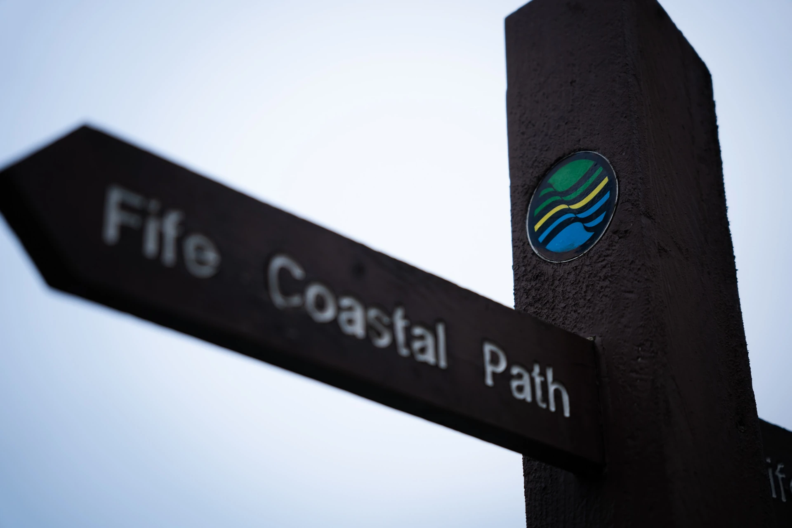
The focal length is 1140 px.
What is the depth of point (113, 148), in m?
0.472
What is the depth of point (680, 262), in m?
0.701
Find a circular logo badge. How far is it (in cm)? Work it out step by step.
Location: (572, 206)
Edges: (543, 258), (600, 154)
Span in the image = √((600 − 543)² + (258 − 154)²) = 119 px
Physical span ≈ 7.4 cm
Depth = focal length × physical span / span in the image = 1140 × 7.4 / 119 = 70.9 cm
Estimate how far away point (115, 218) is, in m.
0.465
